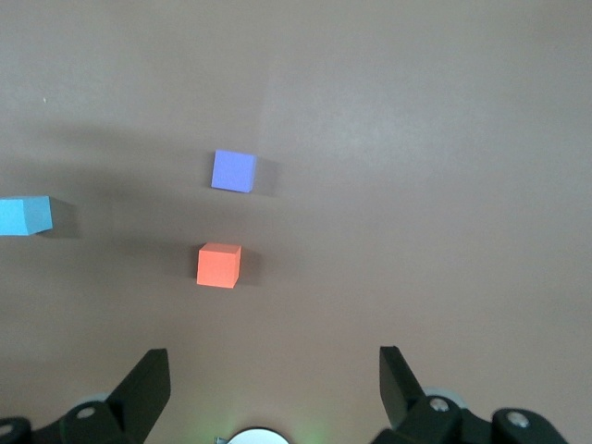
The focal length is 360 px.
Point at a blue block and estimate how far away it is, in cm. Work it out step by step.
Position in the image: (25, 216)
Edges: (26, 197), (26, 235)
Apparent size = 235 − 197 = 38 px
Physical size ≈ 6.1 cm
Depth = focal length × physical size / apparent size = 360 × 6.1 / 38 = 57.8 cm
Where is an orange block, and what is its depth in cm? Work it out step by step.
Position in the image: (218, 263)
Edges: (216, 285), (221, 243)
Apparent size = √((221 − 216)² + (285 − 243)²) = 42 px
Physical size ≈ 7.4 cm
Depth = focal length × physical size / apparent size = 360 × 7.4 / 42 = 63.4 cm
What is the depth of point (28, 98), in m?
0.610
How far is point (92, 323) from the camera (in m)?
0.683
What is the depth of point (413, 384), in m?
0.117
